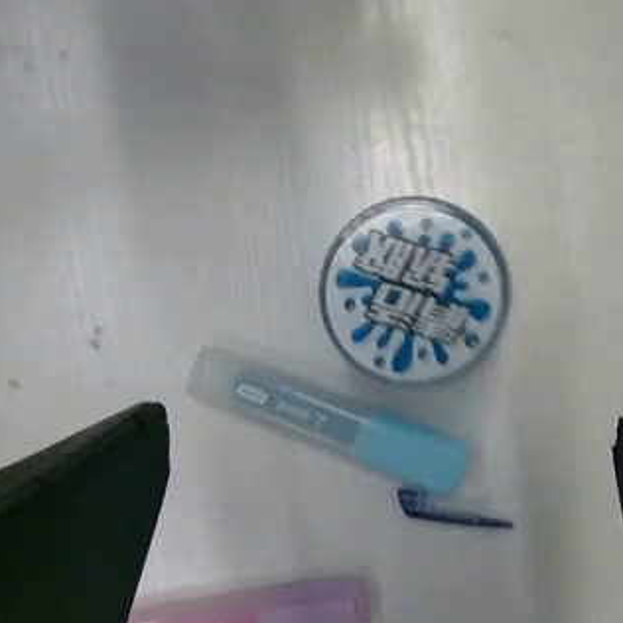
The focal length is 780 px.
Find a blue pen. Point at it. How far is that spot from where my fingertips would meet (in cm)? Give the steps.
Where the fingertips would meet: pixel (388, 423), depth: about 14.9 cm
Blue pen: pixel (416, 456), depth: about 31.4 cm
Forward = object depth - fingertip depth = 31.4 - 14.9 = 16.5 cm
Right of the fingertips: about 0.5 cm
Down from the fingertips: about 3.5 cm
Total distance = sqrt(forward^2 + right^2 + down^2) = sqrt(16.5^2 + 0.5^2 + 3.5^2) = 16.9 cm
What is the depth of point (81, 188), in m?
0.324
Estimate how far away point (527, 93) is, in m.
0.324
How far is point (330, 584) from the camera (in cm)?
32.7
